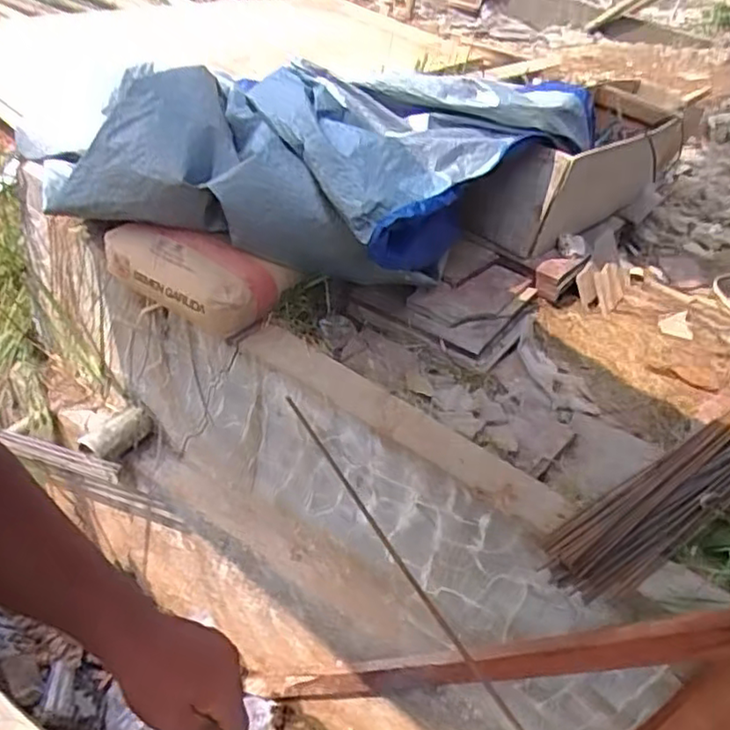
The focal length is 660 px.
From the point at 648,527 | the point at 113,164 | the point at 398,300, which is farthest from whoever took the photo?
the point at 398,300

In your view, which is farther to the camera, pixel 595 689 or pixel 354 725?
pixel 354 725

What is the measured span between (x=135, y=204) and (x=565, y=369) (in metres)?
1.132

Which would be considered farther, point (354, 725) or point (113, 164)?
point (354, 725)

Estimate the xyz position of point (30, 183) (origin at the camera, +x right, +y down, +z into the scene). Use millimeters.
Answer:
(-880, -478, 1737)

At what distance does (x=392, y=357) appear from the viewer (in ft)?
5.462

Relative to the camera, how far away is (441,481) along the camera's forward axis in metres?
1.335

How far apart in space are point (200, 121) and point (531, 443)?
3.505ft

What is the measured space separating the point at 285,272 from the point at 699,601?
1101mm

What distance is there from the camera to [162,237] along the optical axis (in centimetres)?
152.0

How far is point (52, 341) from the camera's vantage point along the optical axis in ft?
6.430

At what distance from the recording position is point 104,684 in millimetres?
1835

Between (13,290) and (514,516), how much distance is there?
1.571 m

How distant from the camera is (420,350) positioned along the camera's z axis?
5.474 ft

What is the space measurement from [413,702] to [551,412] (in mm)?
749

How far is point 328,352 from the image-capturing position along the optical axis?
5.108 ft

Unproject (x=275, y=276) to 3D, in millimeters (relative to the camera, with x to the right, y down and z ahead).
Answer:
(-214, -212, 1583)

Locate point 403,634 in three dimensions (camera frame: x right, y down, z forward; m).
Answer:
(0.089, 0.630, 1.541)

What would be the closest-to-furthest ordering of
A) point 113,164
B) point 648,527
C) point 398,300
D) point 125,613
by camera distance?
point 125,613
point 648,527
point 113,164
point 398,300

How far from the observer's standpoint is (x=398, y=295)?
1683mm

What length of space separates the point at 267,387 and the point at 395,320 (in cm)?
41.2

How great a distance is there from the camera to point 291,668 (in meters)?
1.742
